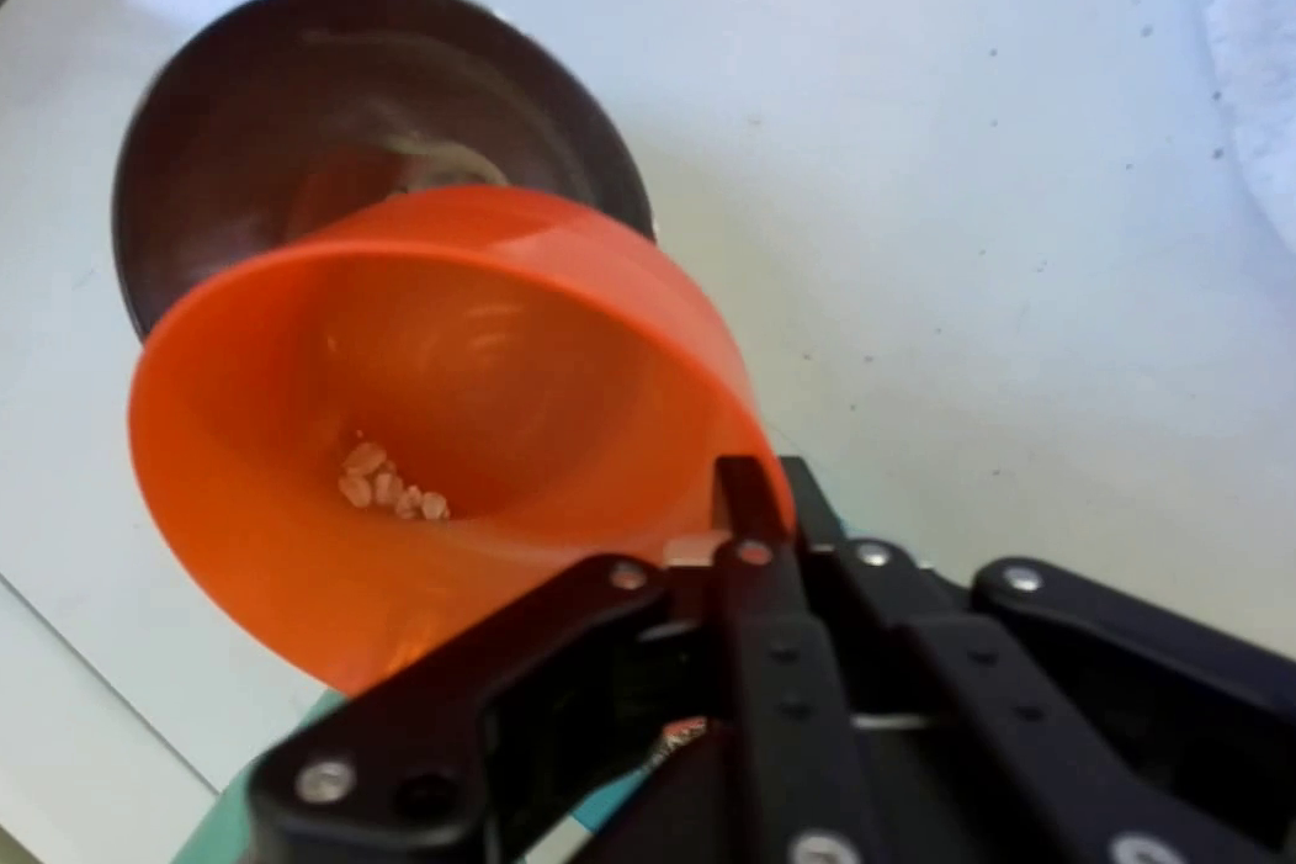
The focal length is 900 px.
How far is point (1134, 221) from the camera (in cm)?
23.7
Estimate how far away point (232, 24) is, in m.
0.179
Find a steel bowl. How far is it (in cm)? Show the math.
Position in the image: (356, 91)
Endpoints: (114, 180), (585, 90)
Size in pixels = sqrt((585 - 114)^2 + (180 - 90)^2) = 480 px
Physical size ≈ 10.3 cm
Depth = focal length * physical size / size in pixels = 900 * 10.3 / 480 = 19.3 cm
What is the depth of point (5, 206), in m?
0.271
